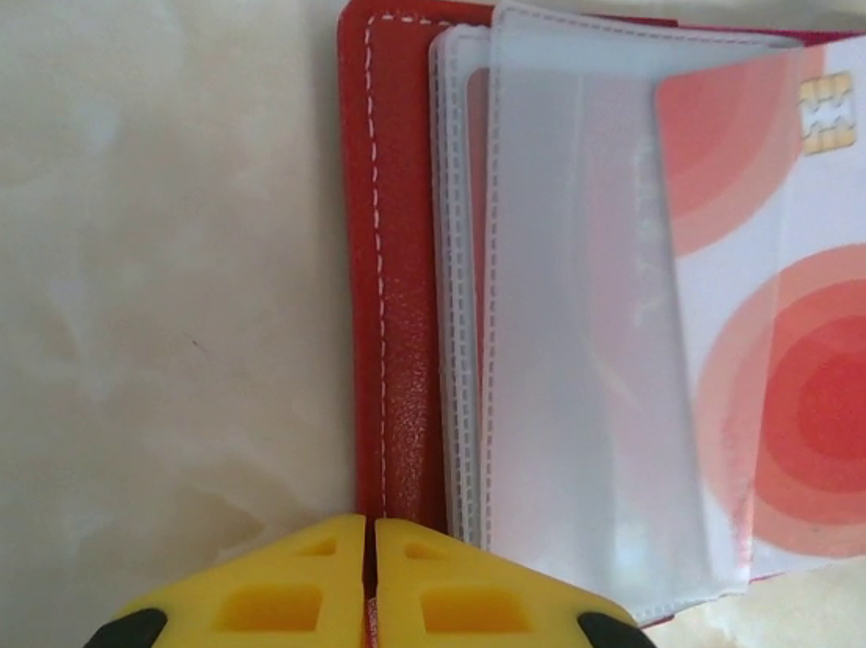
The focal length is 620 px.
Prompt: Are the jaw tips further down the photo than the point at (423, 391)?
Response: Yes.

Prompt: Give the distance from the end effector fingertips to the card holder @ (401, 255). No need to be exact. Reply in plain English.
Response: From the end effector fingertips to the card holder @ (401, 255) it is 2 in.

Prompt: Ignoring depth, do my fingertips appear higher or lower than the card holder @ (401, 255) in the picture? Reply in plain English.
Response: The fingertips are lower in the picture.

